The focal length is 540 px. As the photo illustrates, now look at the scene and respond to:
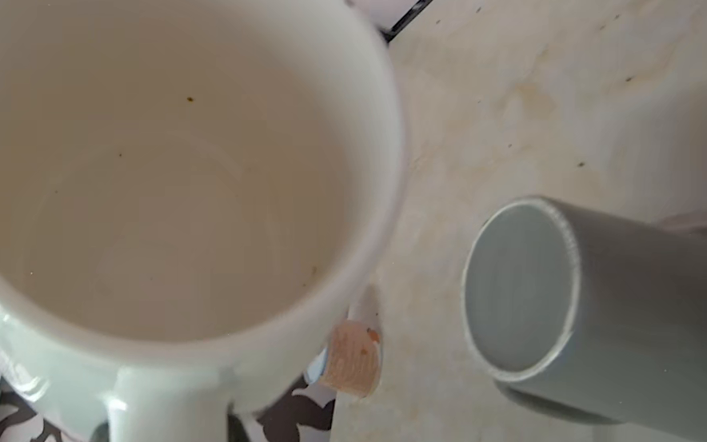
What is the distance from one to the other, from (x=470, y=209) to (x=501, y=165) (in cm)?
5.0

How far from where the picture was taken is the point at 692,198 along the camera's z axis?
0.360 metres

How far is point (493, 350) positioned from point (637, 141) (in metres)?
0.189

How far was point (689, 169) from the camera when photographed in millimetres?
365

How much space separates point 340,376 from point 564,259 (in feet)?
1.366

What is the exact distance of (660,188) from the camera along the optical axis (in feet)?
1.244

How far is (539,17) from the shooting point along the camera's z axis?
0.511 metres

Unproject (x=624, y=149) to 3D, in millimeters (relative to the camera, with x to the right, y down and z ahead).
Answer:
(157, -46, 407)

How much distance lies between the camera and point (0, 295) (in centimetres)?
6.1

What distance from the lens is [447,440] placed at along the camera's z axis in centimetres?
51.4

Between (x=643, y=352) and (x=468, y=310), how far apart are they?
7.4 centimetres

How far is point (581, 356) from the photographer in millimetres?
243

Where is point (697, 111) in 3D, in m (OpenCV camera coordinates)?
(0.175, -0.061, 0.367)

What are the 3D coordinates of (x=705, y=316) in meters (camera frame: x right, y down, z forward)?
(0.117, 0.029, 0.253)

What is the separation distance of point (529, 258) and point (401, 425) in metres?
0.354

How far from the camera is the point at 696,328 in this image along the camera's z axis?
0.251 metres

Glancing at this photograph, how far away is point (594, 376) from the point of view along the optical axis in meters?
0.248
